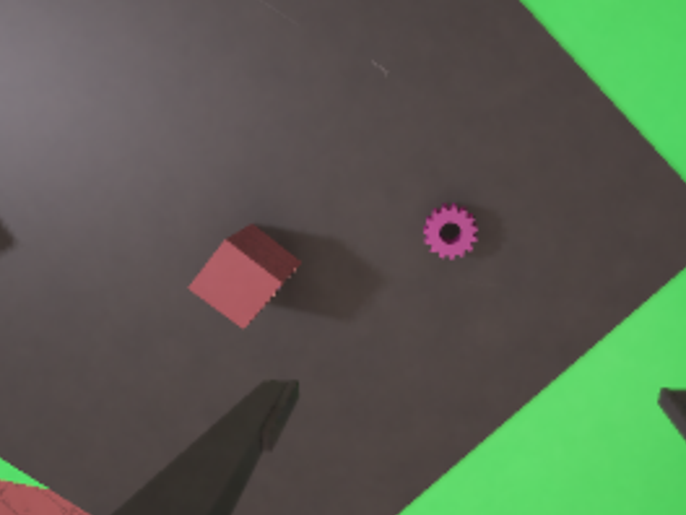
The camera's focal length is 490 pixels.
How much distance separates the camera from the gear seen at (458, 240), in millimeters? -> 225 mm
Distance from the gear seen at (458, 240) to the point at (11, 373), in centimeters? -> 25.9 cm
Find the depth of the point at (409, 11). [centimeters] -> 21.1 cm
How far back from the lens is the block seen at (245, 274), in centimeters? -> 23.1 cm
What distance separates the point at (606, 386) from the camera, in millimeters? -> 241 mm
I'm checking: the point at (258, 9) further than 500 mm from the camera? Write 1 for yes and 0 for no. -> 0
